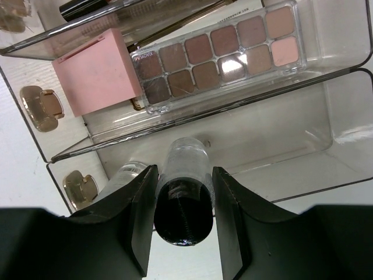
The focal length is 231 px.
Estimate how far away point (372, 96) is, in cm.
19.0
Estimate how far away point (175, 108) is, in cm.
19.0
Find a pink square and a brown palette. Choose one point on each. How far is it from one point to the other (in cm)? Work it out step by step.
Pink square: at (96, 73), depth ≈ 17.8 cm
Brown palette: at (218, 55), depth ≈ 17.7 cm
Difference across the image ≈ 9.6 cm
Depth difference = 17.8 − 17.7 = 0.1 cm
Straight-line distance = √(difference across the image² + depth difference²) = √(9.6² + 0.1²) = 9.6 cm
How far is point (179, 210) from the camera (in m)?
0.12
